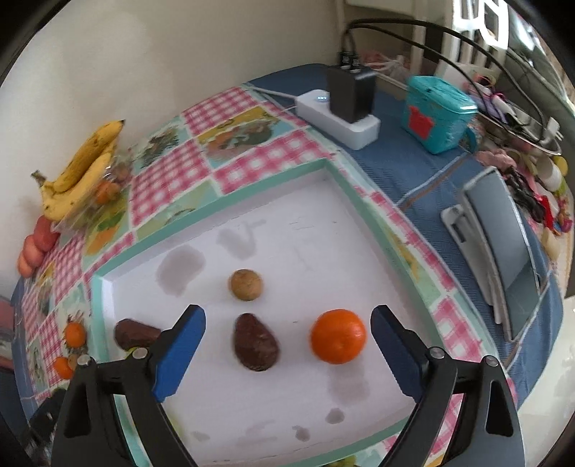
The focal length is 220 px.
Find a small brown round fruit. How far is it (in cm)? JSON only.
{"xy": [245, 284], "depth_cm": 15.9}
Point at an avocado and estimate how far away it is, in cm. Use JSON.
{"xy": [256, 341], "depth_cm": 13.3}
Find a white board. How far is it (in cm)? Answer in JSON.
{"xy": [287, 234], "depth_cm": 19.6}
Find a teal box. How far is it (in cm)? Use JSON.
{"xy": [436, 115], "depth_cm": 17.3}
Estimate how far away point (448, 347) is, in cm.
13.4
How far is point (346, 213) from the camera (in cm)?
19.6
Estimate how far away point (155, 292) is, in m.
0.191
